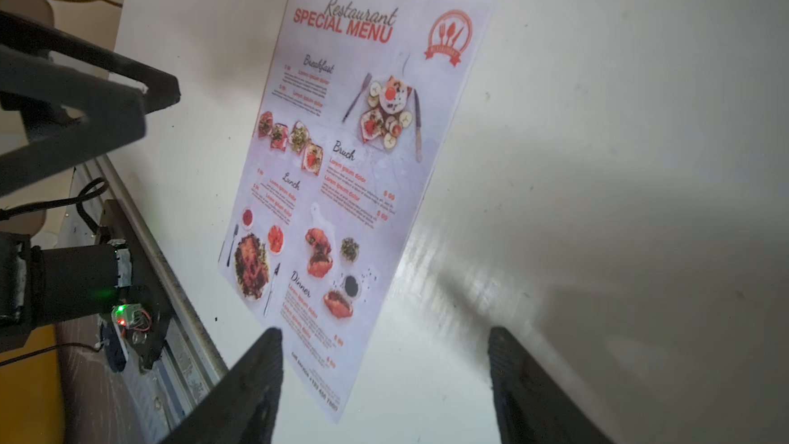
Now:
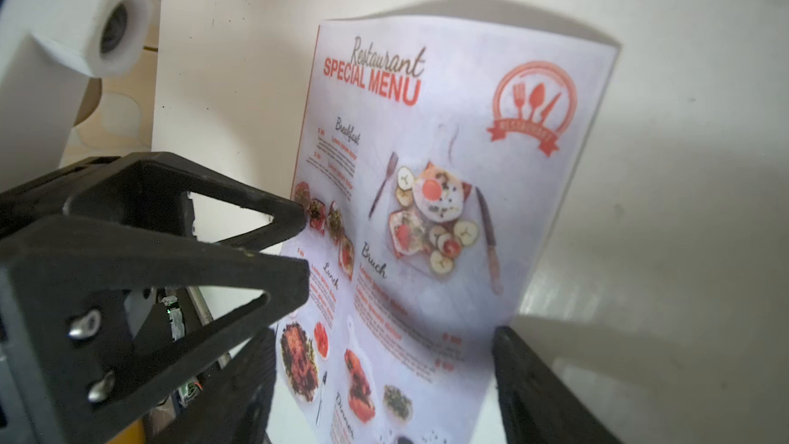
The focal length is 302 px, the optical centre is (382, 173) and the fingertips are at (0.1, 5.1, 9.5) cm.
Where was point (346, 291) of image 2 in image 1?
[311, 186]
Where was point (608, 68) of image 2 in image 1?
[490, 11]
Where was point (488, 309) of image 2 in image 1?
[412, 173]
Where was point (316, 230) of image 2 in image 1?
[276, 149]
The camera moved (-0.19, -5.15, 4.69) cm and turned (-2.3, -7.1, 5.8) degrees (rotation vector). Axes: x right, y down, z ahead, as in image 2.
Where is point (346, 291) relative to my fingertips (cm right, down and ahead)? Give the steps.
In image 1: (311, 186)
Lens distortion: small
With the camera's turn undone = (311, 186) rotated by (2.3, 7.1, -5.8) degrees = (351, 179)
Shift in y = 179 − 291 = -112 px
Pixels from centre = 179 − 173 = 6 px
Depth = (focal length × move down − pixels from centre × move ahead) / shift = (302 × (-5.15) − 6 × 4.69) / (-112) = (-1555.3 − 28.14) / (-112) = -1583.44 / (-112) = 14.1 cm
Right of the camera ≈ -1.7 cm
Down from the camera ≈ 5.2 cm
Offset = (right, down, depth) − fingertips = (-1.7, 5.2, 14.1) − (0.1, 5.1, 9.5) = (-1.8, 0.1, 4.6) cm
Between the fingers? no
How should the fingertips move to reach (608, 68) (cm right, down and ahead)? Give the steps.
In image 1: (490, 11)
Lens distortion: small, but non-square pixels can throw off triangulation
Depth by eye ≈ 7.7 cm
Right of the camera ≈ 5.8 cm
Down from the camera ≈ -2.5 cm
Offset = (right, down, depth) − fingertips = (5.8, -2.5, 7.7) − (0.1, 5.1, 9.5) = (5.7, -7.6, -1.8) cm
Between the fingers? no
